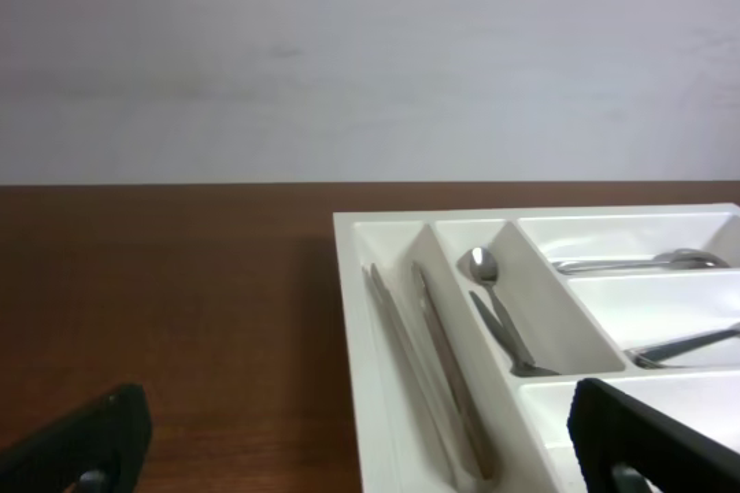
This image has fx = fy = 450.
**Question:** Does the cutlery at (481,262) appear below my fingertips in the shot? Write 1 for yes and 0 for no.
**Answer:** 0.

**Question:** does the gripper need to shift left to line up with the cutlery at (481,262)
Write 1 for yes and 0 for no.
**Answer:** 0

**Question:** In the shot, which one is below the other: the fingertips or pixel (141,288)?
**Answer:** In the shot, the fingertips are below pixel (141,288).

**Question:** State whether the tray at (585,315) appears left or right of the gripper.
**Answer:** Right, that's it.

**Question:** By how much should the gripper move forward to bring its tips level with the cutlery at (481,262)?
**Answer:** Approximately 33.2cm.

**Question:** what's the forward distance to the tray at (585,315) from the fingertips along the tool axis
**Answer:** 19.7cm forward.

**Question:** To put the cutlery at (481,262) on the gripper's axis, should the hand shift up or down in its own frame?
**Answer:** It's down.

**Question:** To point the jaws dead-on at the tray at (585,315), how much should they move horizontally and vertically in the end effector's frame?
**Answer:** Move 16.2cm right and 11.4cm down.

